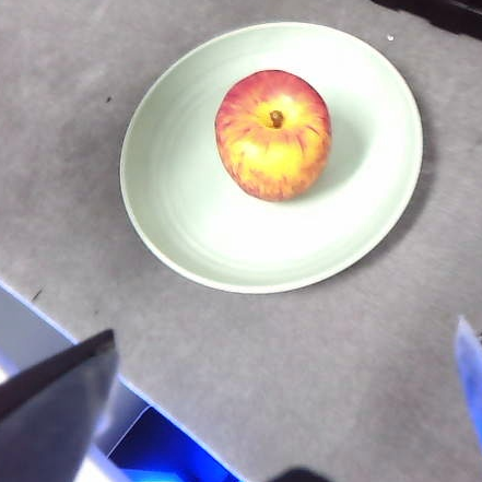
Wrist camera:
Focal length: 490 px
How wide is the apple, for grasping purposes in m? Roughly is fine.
About 0.07 m
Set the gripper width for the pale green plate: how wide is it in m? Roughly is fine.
About 0.19 m
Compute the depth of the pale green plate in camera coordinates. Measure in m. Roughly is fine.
About 0.32 m
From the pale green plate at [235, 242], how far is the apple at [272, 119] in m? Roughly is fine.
About 0.08 m
